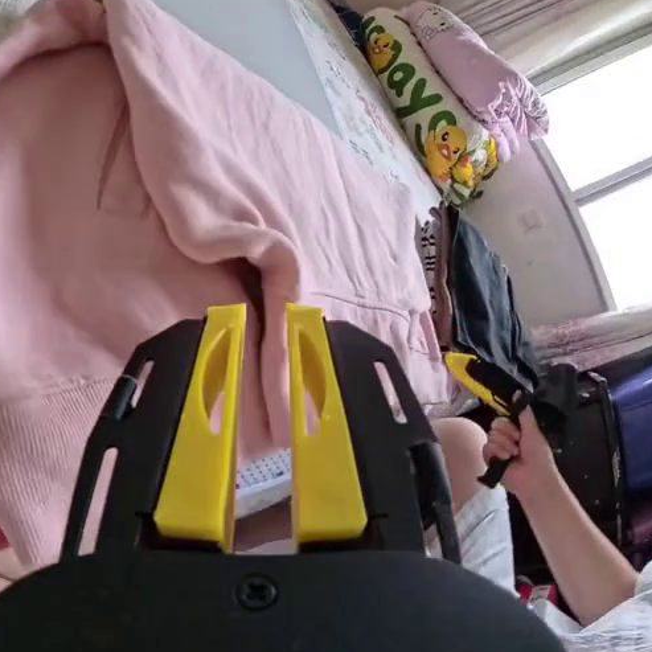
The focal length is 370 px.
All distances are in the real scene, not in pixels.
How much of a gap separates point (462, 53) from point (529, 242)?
769 mm

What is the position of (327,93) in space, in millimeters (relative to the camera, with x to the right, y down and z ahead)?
(15, -410, 583)

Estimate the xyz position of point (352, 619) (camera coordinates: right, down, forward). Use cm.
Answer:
(0.6, 4.3, 4.6)

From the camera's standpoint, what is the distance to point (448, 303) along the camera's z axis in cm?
64.0

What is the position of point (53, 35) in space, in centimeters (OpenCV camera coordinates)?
(-15.3, -17.1, 13.4)

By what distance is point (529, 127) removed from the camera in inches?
44.74

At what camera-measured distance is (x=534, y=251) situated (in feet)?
4.53

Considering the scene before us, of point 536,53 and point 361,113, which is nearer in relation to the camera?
point 361,113

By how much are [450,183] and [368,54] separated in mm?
602

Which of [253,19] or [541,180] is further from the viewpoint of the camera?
[541,180]

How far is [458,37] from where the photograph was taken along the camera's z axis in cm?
102.5

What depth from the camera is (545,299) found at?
133.8cm

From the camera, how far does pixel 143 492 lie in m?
0.06

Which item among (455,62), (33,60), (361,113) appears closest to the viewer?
(33,60)

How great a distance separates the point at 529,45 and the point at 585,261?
3.213 ft

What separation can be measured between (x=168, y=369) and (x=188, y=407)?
0.01 meters

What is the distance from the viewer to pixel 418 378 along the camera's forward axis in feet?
1.38

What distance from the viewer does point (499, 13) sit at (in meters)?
1.30

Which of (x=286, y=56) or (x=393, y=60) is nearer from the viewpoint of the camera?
(x=286, y=56)

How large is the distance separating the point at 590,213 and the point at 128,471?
1.89 m

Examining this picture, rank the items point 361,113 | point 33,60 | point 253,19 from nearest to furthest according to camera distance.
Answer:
point 33,60 → point 253,19 → point 361,113

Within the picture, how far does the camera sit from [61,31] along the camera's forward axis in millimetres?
137

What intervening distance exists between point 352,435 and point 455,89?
1.34 m
